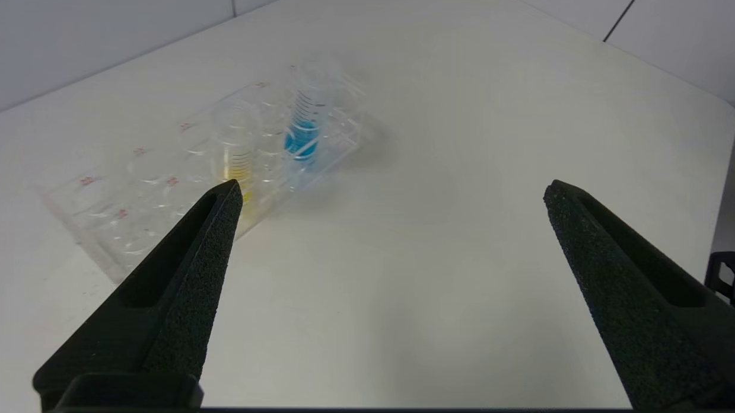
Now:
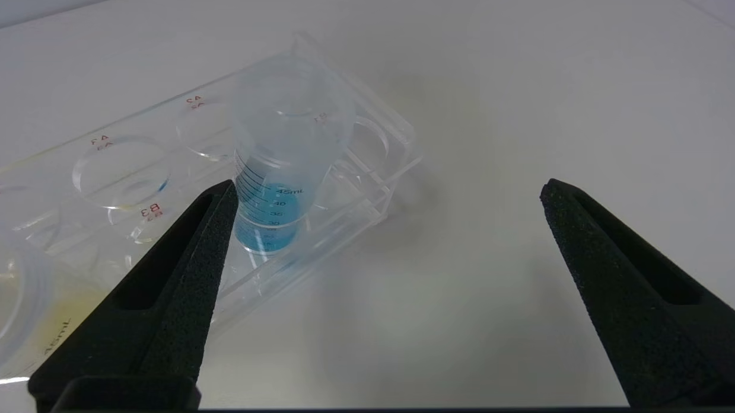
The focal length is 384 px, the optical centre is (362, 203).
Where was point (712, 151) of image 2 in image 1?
[556, 100]
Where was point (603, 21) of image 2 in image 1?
[488, 27]
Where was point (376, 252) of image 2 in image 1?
[357, 166]
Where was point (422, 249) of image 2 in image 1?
[383, 163]
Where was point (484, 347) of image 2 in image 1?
[422, 205]
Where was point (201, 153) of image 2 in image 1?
[248, 126]
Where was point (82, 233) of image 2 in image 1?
[195, 169]
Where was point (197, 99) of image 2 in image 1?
[238, 97]
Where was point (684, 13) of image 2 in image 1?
[542, 18]
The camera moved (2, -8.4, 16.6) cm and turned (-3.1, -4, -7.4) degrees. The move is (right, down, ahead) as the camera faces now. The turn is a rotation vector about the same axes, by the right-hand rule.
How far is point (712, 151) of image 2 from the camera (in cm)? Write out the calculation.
Match in image 1: (556, 100)
Lens distortion: small
With the camera's turn undone = (556, 100) rotated by (3.1, 4, 7.4) degrees = (608, 102)
Shift in x = 608 - 712 = -104 px
Pixels from centre = 608 - 362 = 246 px
Depth = (focal length · move right - pixels from centre · move ahead) / shift = (384 · 2 - 246 · 16.6) / (-104) = (768 - 4083.6) / (-104) = -3315.6 / (-104) = 31.9 cm
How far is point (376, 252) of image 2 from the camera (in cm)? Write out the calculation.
Match in image 1: (357, 166)
Lens distortion: small
With the camera's turn undone = (357, 166) rotated by (3.1, 4, 7.4) degrees = (390, 146)
Shift in y = 146 - 252 = -106 px
Pixels from centre = 146 - 203 = -57 px
Depth = (focal length · move down - pixels from centre · move ahead) / shift = (384 · (-8.4) - (-57) · 16.6) / (-106) = (-3225.6 - (-946.2)) / (-106) = -2279.4 / (-106) = 21.5 cm
